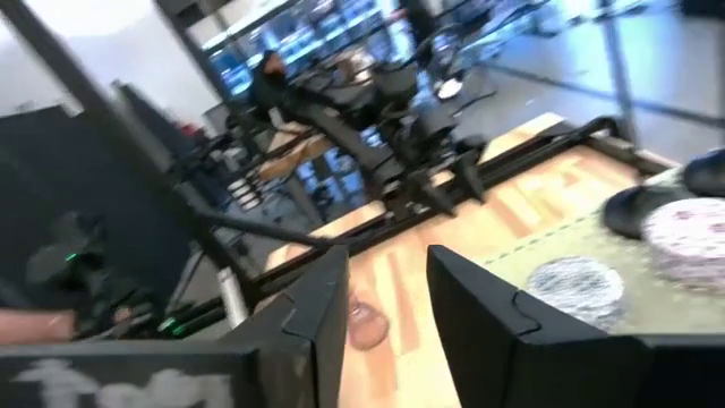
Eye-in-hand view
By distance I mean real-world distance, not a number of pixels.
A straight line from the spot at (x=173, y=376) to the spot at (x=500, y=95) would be 358.6 centimeters long.
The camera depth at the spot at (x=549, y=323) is 6.2 centimeters.
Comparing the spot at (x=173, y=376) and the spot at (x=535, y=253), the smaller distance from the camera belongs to the spot at (x=173, y=376).
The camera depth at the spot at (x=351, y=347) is 56.2 centimeters.
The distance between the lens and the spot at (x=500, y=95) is 325.1 centimeters.
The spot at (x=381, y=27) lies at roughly 402.8 centimeters from the camera.
